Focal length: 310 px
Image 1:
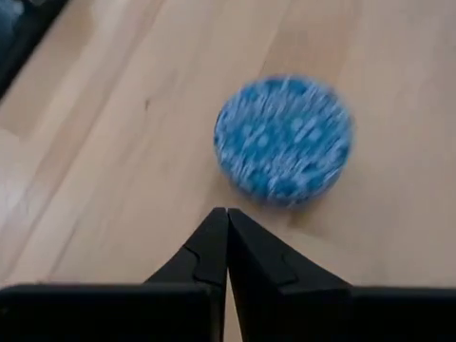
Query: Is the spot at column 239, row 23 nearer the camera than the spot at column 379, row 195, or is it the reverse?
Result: the spot at column 379, row 195
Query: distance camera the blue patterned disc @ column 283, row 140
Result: ~140 mm
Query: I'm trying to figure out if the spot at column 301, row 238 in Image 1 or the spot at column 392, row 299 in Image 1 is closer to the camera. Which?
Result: the spot at column 392, row 299 in Image 1
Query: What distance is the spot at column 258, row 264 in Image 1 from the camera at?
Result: ~69 mm
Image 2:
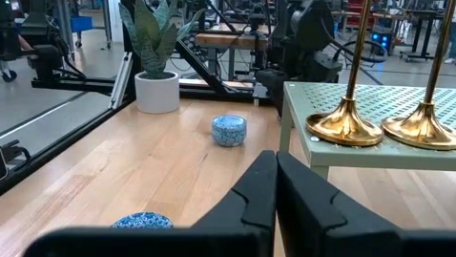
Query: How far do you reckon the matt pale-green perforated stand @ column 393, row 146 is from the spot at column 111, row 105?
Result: ~614 mm
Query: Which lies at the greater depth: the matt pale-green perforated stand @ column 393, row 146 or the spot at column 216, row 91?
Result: the spot at column 216, row 91
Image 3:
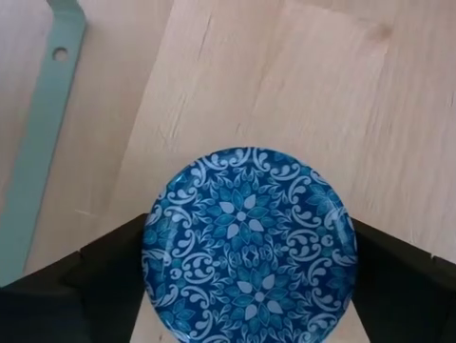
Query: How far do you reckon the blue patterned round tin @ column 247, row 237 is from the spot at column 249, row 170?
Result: ~19 mm
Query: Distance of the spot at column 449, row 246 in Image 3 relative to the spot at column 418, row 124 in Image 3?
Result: ~50 mm
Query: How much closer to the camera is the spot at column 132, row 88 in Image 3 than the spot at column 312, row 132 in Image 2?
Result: 135 mm
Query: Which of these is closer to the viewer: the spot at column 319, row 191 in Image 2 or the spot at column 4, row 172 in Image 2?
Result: the spot at column 319, row 191 in Image 2
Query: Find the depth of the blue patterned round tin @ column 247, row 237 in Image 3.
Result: ~86 mm
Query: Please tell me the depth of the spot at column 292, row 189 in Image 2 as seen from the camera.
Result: ~78 mm
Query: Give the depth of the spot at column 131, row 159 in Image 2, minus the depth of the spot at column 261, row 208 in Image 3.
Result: 412 mm
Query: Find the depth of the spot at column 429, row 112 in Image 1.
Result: ~180 mm
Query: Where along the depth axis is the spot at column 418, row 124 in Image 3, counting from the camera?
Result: ~129 mm
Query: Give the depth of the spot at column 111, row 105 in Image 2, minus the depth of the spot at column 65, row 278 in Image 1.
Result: 540 mm
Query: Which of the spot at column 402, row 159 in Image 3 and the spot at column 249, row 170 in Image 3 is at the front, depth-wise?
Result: the spot at column 249, row 170 in Image 3
